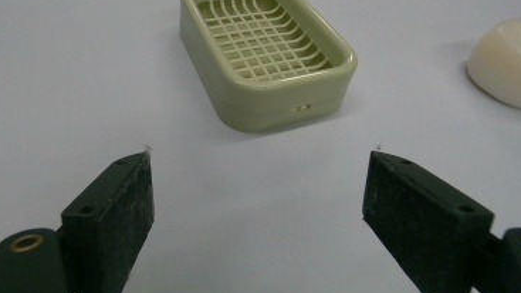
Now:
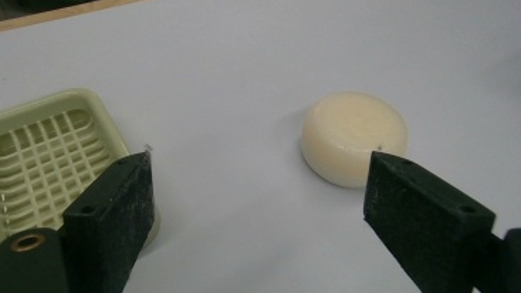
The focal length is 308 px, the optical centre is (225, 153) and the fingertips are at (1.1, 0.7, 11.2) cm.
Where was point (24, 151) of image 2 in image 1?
[223, 20]
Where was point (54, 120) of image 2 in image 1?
[244, 0]
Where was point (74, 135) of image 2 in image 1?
[263, 16]
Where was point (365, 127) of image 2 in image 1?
out of view
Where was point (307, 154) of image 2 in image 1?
[475, 73]
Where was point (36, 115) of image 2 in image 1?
out of view
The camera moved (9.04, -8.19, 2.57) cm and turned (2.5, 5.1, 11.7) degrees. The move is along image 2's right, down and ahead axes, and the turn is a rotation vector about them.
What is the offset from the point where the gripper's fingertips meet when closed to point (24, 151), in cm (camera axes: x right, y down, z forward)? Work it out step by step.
In image 1: (223, 20)
Lens distortion: small
With the camera's turn undone = (223, 20) rotated by (-2.5, -5.1, -11.7) degrees = (171, 40)
Shift in x = 171 - 24 = 147 px
Pixels from centre = 171 - 225 = -54 px
Depth = (focal length × move right - pixels from centre × move ahead) / shift = (308 × 9.04 - (-54) × 2.57) / 147 = (2784.32 - (-138.78)) / 147 = 2923.1 / 147 = 19.9 cm
Right of the camera = (x - centre x) × depth / focal length = (24 - 225) × 19.9 / 308 = -13.0 cm
Down from the camera = (y - centre y) × depth / focal length = (151 - 153) × 19.9 / 308 = -0.1 cm
From the fingertips = (right, down, depth) - fingertips = (-13.0, -0.1, 19.9) - (1.1, 0.7, 11.2) = (-14.1, -0.8, 8.7) cm
Would closing now pinch that exact spot? no
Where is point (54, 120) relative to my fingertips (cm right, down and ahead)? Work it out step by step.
In image 1: (244, 0)
Lens distortion: small
With the camera's turn undone = (244, 0) rotated by (-2.5, -5.1, -11.7) degrees = (187, 18)
Shift in x = 187 - 54 = 133 px
Pixels from centre = 187 - 225 = -38 px
Depth = (focal length × move right - pixels from centre × move ahead) / shift = (308 × 9.04 - (-38) × 2.57) / 133 = (2784.32 - (-97.66)) / 133 = 2881.98 / 133 = 21.7 cm
Right of the camera = (x - centre x) × depth / focal length = (54 - 225) × 21.7 / 308 = -12.0 cm
Down from the camera = (y - centre y) × depth / focal length = (120 - 153) × 21.7 / 308 = -2.3 cm
From the fingertips = (right, down, depth) - fingertips = (-12.0, -2.3, 21.7) - (1.1, 0.7, 11.2) = (-13.1, -3.0, 10.5) cm
Would closing now pinch that exact spot? no
